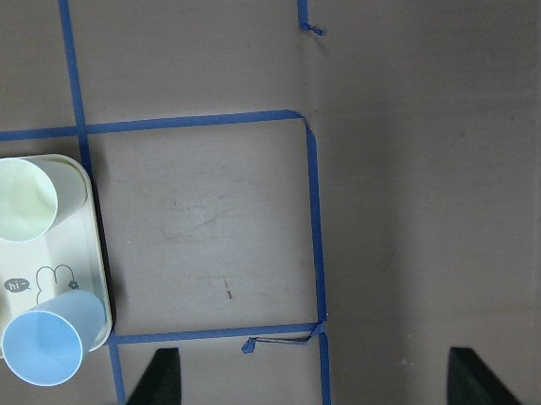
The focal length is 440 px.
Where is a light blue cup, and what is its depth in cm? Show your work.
Position in the image: (47, 341)
Opposite edges: (40, 305), (74, 373)
Apparent size = √((74 − 40)² + (373 − 305)²) = 76 px
True size ≈ 7.3 cm
Distance = focal length × true size / apparent size = 440 × 7.3 / 76 = 42.3 cm
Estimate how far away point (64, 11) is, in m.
0.442
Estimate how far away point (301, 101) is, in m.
0.456
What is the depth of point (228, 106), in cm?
45.7
